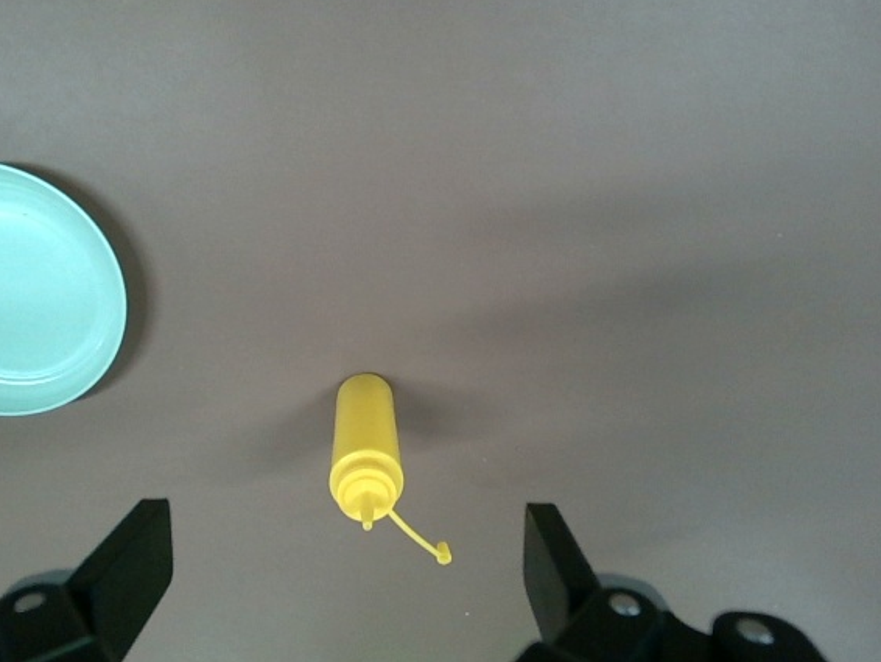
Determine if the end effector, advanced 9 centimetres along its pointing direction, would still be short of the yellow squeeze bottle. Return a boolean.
true
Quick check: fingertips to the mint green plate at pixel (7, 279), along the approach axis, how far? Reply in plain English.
About 31.1 centimetres.
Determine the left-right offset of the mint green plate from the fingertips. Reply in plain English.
For the mint green plate: 28.7 centimetres to the left.
